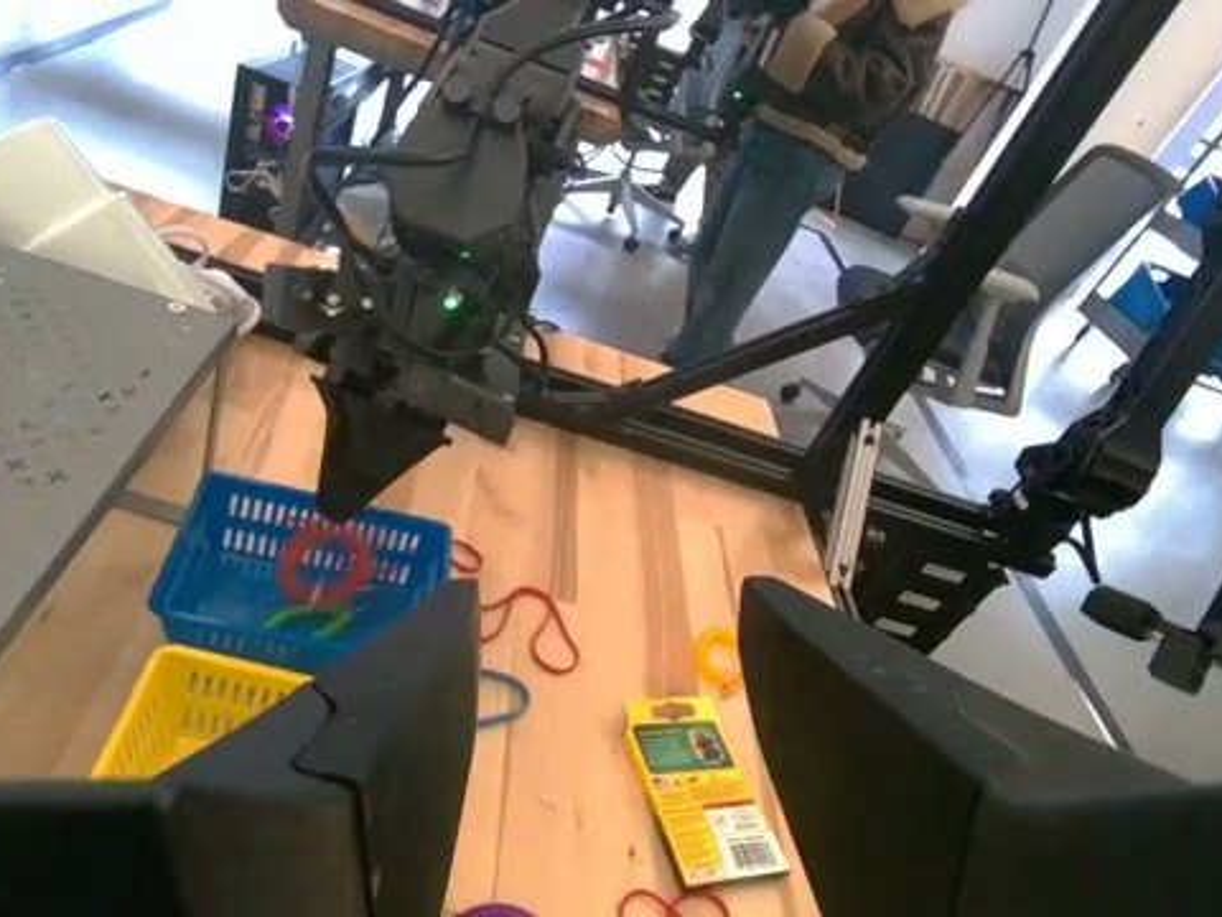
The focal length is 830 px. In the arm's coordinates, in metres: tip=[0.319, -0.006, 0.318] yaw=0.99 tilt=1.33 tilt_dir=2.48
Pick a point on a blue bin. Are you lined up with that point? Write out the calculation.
Blue bin: pixel (238, 543)
Where the gripper would land if lowered vertically: below the picture
Gap right in the picture: about -0.114 m
Gap up in the picture: about 0.315 m
Picture right, in the arm's axes = (cos(yaw), sin(yaw)) = (cos(0.99), sin(0.99)) = (0.549, 0.836)
Picture up, in the arm's axes = (-sin(yaw), cos(yaw)) = (-0.836, 0.549)
Move = gap right * picture right + gap up * picture up = -0.114 * (0.549, 0.836) + 0.315 * (-0.836, 0.549) = (-0.326, 0.078) m
New position = tip + move = (0.319, -0.006) + (-0.326, 0.078) = (-0.007, 0.072) m
Distance to move = sqrt((-0.326)^2 + 0.078^2) = 0.335 m
Lined up (within 0.02 m)? 0.335 >= 0.02, so no
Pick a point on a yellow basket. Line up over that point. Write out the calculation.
Yellow basket: pixel (202, 691)
Where the gripper would land if lowered vertically: below the picture
Gap right in the picture: about -0.095 m
Gap up in the picture: about 0.191 m
Picture right, in the arm's axes = (cos(yaw), sin(yaw)) = (cos(0.99), sin(0.99)) = (0.549, 0.836)
Picture up, in the arm's axes = (-sin(yaw), cos(yaw)) = (-0.836, 0.549)
Move = gap right * picture right + gap up * picture up = -0.095 * (0.549, 0.836) + 0.191 * (-0.836, 0.549) = (-0.212, 0.025) m
New position = tip + move = (0.319, -0.006) + (-0.212, 0.025) = (0.107, 0.019) m
Distance to move = sqrt((-0.212)^2 + 0.025^2) = 0.213 m
Lined up before moving (within 0.02 m)? 0.213 >= 0.02, so no
